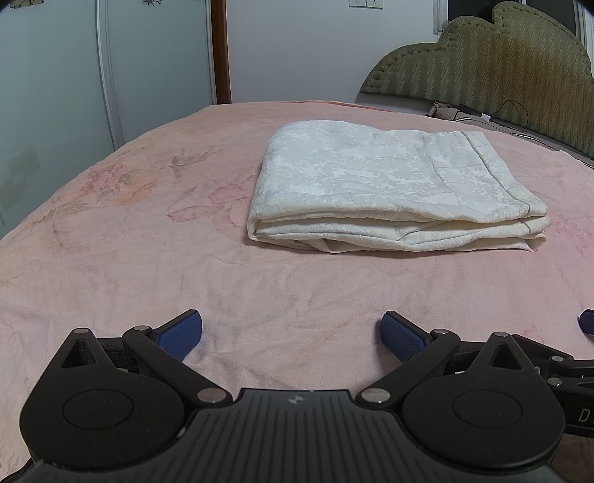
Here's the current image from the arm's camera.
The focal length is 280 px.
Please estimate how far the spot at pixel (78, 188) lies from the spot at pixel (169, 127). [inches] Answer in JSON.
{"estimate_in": 9}
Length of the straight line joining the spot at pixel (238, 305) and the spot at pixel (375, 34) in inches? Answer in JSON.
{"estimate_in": 57}
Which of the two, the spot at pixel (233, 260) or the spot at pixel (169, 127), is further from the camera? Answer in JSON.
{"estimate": "spot at pixel (169, 127)"}
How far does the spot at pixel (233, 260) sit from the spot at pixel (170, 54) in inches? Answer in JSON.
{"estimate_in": 46}
